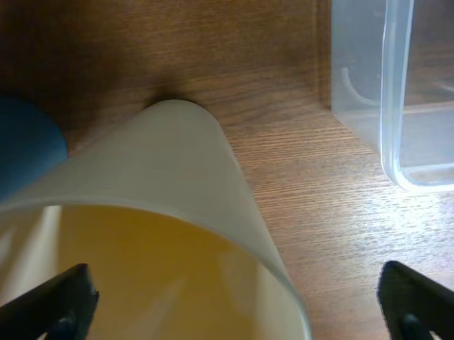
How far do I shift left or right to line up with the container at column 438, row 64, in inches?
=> 6 in right
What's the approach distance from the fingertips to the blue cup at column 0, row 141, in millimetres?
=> ~76 mm
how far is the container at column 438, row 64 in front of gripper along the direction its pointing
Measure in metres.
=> ~0.16 m
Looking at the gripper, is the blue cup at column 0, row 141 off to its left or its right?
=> Left
